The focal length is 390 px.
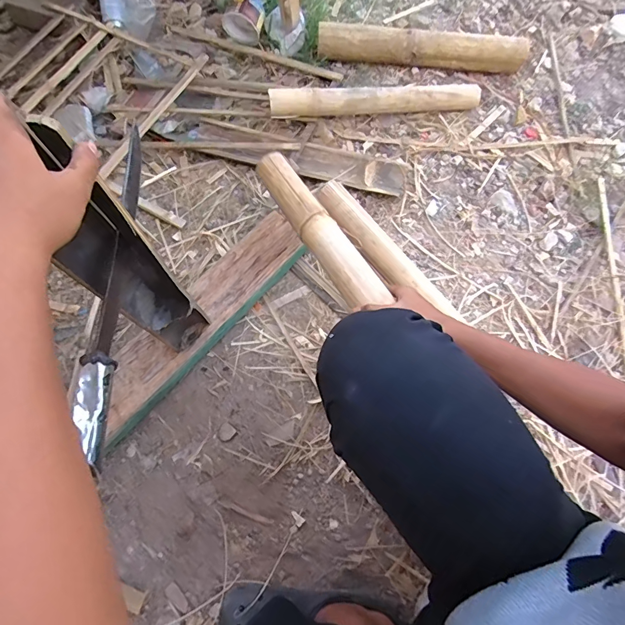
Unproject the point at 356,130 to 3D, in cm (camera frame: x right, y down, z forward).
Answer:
(11.2, -46.4, 99.2)

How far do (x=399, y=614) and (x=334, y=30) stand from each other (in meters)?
1.253

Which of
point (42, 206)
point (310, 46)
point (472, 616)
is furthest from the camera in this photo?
point (310, 46)

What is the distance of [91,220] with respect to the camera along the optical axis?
0.423 meters

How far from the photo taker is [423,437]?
30.0 cm

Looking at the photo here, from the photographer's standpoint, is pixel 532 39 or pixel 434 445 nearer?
pixel 434 445

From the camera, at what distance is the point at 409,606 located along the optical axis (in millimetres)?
627

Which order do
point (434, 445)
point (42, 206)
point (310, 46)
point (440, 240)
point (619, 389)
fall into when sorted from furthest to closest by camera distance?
1. point (310, 46)
2. point (440, 240)
3. point (619, 389)
4. point (434, 445)
5. point (42, 206)

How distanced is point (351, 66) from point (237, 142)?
1.248ft

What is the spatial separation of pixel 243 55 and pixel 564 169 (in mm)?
870

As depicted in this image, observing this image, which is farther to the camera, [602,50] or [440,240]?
[602,50]

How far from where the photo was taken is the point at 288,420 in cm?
75.0

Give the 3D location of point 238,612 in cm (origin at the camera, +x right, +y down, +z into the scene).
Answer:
(-11.2, 45.6, 59.2)

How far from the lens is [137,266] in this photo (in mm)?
514

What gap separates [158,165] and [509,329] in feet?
2.873

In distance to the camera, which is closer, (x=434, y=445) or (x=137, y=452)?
(x=434, y=445)

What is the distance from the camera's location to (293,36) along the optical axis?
3.380ft

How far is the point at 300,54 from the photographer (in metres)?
1.030

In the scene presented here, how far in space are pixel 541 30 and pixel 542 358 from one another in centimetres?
110.8

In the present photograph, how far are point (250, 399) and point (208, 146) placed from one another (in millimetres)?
624

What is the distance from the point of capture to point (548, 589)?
0.327m

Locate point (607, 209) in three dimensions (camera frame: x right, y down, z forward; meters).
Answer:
(0.674, -0.236, 0.890)

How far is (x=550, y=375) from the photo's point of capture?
1.430ft
